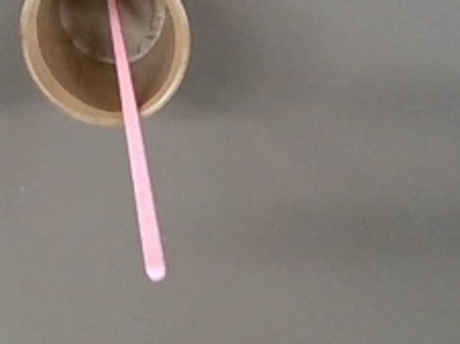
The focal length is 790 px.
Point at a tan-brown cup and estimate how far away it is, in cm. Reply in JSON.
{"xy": [82, 86], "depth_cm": 42.5}
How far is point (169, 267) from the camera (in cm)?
54.1
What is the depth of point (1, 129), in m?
0.513
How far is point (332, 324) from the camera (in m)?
0.553
